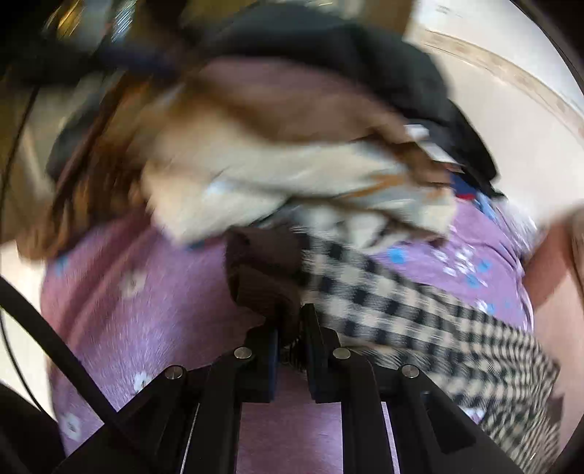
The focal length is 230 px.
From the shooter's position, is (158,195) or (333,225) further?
(333,225)

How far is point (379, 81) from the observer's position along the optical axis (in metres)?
0.144

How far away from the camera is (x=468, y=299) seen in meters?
0.224

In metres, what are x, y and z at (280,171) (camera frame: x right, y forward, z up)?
(-0.004, 0.123, 0.046)

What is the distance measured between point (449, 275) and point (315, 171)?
24.5cm

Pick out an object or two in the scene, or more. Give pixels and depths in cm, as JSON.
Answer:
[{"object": "purple flowered bedspread", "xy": [120, 306], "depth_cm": 13.0}, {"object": "black-and-white checked garment", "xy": [394, 302], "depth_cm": 14.9}, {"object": "dark brown cuff", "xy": [262, 262], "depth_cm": 11.5}]

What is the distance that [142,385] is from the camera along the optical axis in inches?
4.01

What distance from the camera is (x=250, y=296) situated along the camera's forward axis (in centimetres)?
10.7

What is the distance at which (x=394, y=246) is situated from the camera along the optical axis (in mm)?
246

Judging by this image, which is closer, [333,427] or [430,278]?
[333,427]

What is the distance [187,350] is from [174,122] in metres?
0.144

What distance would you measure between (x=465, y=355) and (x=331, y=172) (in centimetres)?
22.2

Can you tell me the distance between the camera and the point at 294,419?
0.115 metres

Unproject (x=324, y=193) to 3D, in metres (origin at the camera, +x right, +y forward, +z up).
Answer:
(0.022, 0.133, 0.036)

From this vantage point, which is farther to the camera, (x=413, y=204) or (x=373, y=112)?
(x=413, y=204)

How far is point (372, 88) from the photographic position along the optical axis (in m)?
0.147

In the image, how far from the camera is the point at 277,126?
0.368 ft

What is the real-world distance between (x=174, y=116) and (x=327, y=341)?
5.76 inches
